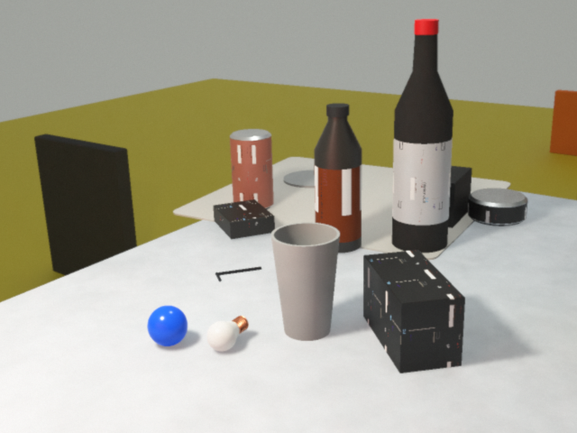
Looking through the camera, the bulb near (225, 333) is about 75 centimetres away.
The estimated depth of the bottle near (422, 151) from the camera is 95 centimetres.
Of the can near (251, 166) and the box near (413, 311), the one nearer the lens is the box.
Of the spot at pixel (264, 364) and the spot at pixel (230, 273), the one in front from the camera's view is the spot at pixel (264, 364).
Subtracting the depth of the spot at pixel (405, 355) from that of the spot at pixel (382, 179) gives 62 centimetres.
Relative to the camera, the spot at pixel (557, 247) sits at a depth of 101 centimetres.
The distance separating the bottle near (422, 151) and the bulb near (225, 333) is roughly 37 centimetres.
